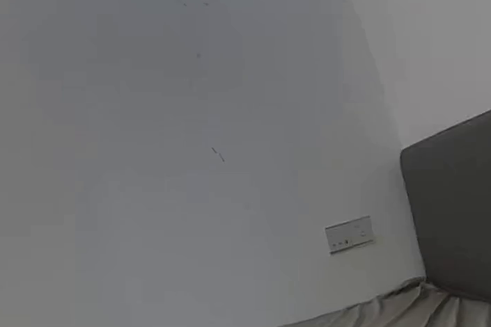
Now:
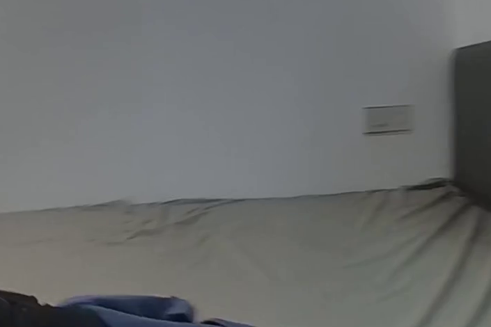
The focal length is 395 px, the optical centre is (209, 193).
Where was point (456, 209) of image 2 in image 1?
[435, 307]
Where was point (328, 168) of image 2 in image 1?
[300, 295]
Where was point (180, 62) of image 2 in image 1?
[138, 213]
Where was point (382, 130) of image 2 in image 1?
[347, 246]
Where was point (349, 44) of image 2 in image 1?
[299, 169]
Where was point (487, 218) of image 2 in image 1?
[467, 308]
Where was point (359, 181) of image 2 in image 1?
[333, 301]
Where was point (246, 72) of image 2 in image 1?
[204, 215]
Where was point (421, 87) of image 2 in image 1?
[377, 195]
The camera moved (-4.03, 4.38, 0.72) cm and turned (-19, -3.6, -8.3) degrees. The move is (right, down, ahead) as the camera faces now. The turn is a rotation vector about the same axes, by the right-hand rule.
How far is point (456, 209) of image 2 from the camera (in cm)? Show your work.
In image 1: (435, 307)
Lens distortion: too large to triangulate
Depth ≈ 104.6 cm
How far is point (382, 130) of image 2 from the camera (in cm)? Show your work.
In image 1: (347, 246)
Lens distortion: too large to triangulate
Depth ≈ 130.4 cm
